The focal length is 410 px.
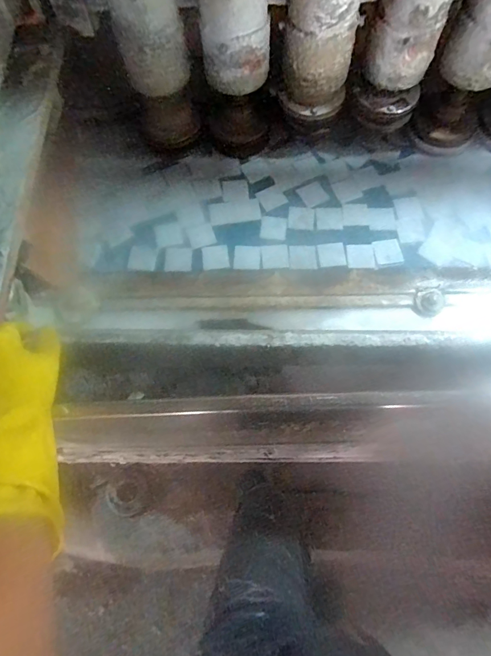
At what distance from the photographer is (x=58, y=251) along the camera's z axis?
0.73m

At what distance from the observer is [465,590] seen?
1.03m

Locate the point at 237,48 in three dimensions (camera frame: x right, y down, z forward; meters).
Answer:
(-0.012, -0.404, 0.597)

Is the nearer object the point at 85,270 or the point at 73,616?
the point at 85,270

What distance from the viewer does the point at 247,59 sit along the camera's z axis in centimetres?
61.7

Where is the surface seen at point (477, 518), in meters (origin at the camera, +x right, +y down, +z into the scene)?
(0.590, 0.485, 1.053)

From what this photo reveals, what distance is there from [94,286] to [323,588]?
946mm

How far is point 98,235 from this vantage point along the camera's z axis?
29.73 inches

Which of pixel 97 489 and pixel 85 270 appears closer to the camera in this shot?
pixel 85 270

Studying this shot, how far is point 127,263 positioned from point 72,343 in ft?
0.74

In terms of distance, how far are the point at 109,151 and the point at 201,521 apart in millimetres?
886

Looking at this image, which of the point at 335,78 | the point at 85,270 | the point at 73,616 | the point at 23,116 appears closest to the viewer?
the point at 23,116

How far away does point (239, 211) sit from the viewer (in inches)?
29.96

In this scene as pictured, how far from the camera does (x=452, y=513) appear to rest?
42.29 inches

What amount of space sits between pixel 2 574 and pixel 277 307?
533 millimetres

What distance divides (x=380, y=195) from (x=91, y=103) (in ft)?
1.79

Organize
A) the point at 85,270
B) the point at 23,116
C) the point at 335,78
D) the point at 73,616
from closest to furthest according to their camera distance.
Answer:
1. the point at 23,116
2. the point at 335,78
3. the point at 85,270
4. the point at 73,616

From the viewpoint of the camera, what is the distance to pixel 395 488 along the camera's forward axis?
3.668ft

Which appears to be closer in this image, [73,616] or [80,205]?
[80,205]

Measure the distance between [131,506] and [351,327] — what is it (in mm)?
737

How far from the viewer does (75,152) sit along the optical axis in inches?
29.77

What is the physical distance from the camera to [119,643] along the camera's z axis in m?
1.01

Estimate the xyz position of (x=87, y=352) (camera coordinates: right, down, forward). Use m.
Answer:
(-0.209, 0.033, 0.546)
